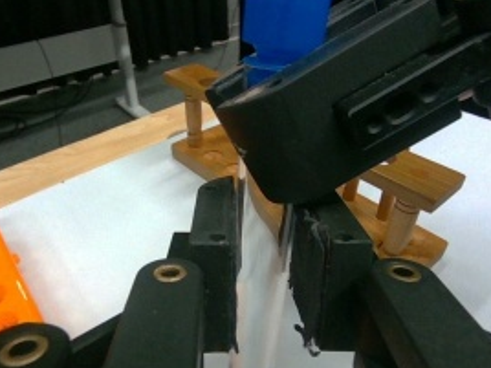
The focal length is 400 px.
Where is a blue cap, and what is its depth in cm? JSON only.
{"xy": [284, 21], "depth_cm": 6.9}
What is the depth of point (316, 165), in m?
0.075
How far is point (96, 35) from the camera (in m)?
1.621
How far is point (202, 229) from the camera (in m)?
0.080
